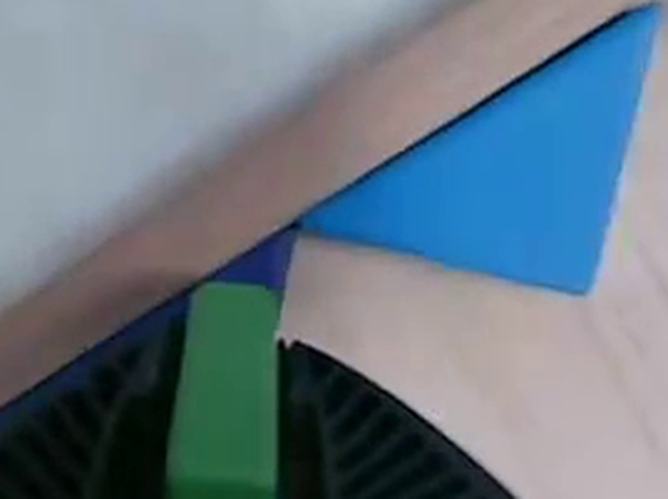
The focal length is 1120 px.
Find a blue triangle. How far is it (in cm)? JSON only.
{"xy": [505, 179], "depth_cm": 14.0}
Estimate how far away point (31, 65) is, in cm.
15.1
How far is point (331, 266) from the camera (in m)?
0.146
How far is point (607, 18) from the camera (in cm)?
13.8
